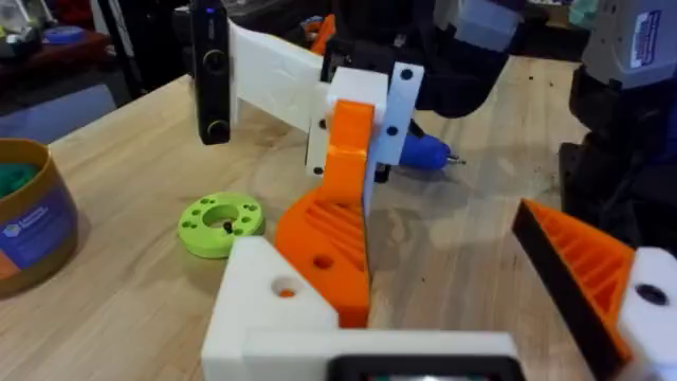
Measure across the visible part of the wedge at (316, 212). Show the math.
Real size ≈ 3.7 cm
Edges: (284, 212), (363, 214)
Size in pixels = sqrt((363 - 284)^2 + (214 - 212)^2) = 79 px
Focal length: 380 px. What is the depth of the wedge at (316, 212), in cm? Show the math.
Depth = focal length * real size / size in pixels = 380 * 3.7 / 79 = 17.8 cm
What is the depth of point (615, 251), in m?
0.148
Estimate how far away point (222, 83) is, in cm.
32.9
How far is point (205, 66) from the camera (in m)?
0.315
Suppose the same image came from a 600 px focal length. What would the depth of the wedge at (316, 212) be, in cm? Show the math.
Depth = focal length * real size / size in pixels = 600 * 3.7 / 79 = 28.1 cm
